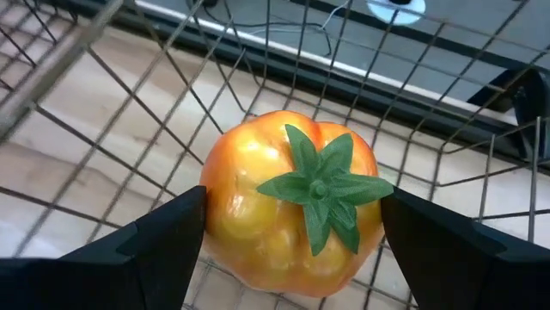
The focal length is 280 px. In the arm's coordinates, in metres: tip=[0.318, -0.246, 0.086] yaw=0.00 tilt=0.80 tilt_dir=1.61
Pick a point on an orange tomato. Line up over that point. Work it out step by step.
Orange tomato: at (259, 241)
Where the gripper would land: (301, 201)
Error right in the picture ≈ -0.015 m
Error up in the picture ≈ -0.015 m
Picture right, in the arm's axes = (cos(yaw), sin(yaw)) = (cos(0.00), sin(0.00)) = (1.000, 0.000)
Picture up, in the arm's axes = (-sin(yaw), cos(yaw)) = (0.000, 1.000)
Move = error right × picture right + error up × picture up = -0.015 × (1.000, 0.000) + (-0.015) × (0.000, 1.000) = (-0.015, -0.015) m
New position = tip + move = (0.318, -0.246) + (-0.015, -0.015) = (0.303, -0.261) m
Distance to move = √((-0.015)² + (-0.015)²) = 0.021 m
Lined up before the move (within 0.02 m)? 0.021 ≥ 0.02, so no
